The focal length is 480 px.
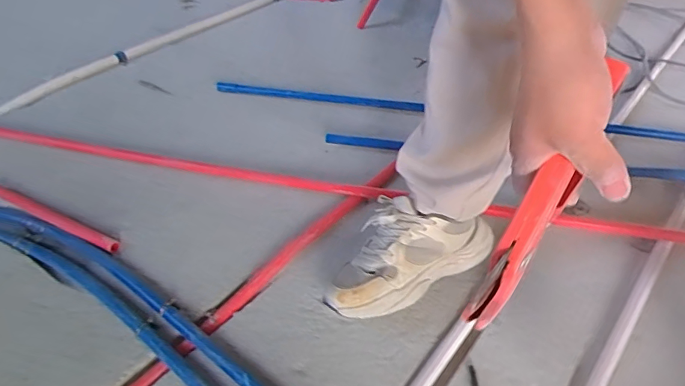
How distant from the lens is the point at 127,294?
0.72 m

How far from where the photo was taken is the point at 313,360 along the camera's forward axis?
25.49 inches

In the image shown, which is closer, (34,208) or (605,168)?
(605,168)

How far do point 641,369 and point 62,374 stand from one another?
29.89 inches

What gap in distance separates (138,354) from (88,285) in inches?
5.71

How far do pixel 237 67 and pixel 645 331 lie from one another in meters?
1.22

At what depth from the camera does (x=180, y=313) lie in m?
0.69

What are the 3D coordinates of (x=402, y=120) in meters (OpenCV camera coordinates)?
(0.137, -0.166, 1.077)

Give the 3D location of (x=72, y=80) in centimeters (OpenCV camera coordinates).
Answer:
(-66.2, -27.5, 118.9)

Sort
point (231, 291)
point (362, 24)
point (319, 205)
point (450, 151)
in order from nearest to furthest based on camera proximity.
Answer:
point (450, 151), point (231, 291), point (319, 205), point (362, 24)

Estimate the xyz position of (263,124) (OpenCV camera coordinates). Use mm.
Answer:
(-210, -183, 1277)

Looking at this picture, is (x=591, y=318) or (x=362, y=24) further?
(x=362, y=24)

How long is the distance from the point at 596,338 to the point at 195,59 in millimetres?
1159

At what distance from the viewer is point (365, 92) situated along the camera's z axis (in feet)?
5.05

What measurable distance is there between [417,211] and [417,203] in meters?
0.01

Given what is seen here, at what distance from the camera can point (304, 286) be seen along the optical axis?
0.73 metres

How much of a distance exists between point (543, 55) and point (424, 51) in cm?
130.6

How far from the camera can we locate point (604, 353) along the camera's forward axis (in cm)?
62.6

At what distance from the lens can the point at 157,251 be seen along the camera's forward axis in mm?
801

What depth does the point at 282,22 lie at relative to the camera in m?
1.58

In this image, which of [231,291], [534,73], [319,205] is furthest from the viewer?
[319,205]

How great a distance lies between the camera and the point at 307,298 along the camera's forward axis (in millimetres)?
713

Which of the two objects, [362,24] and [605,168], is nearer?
[605,168]
